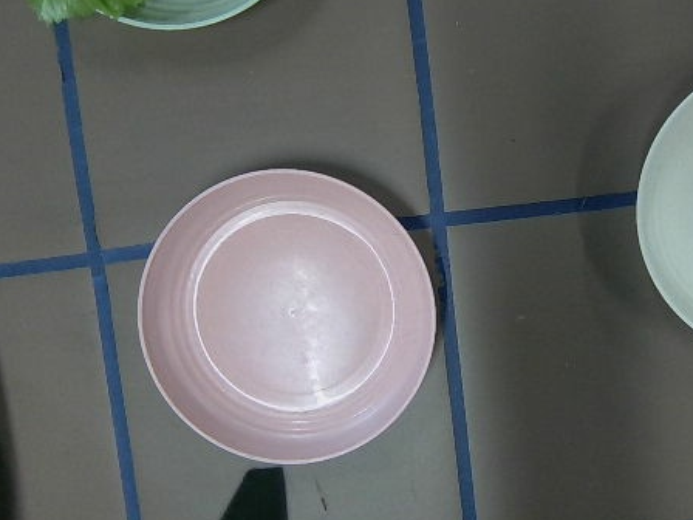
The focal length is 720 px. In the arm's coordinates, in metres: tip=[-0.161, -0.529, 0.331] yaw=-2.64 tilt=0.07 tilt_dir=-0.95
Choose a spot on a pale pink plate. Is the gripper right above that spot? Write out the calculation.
Pale pink plate: at (288, 314)
Where the gripper would land: (471, 284)
Error right in the image: about -0.130 m
Error up in the image: about -0.019 m
Image right, in the arm's axes = (cos(yaw), sin(yaw)) = (cos(-2.64), sin(-2.64)) = (-0.877, -0.481)
Image up, in the arm's axes = (-sin(yaw), cos(yaw)) = (0.481, -0.877)
Move = error right * image right + error up * image up = -0.130 * (-0.877, -0.481) + (-0.019) * (0.481, -0.877) = (0.105, 0.079) m
Target = tip + move = (-0.161, -0.529) + (0.105, 0.079) = (-0.056, -0.450) m
Distance to move = sqrt(0.105^2 + 0.079^2) = 0.131 m
Lined up (within 0.02 m)? 0.131 >= 0.02, so no
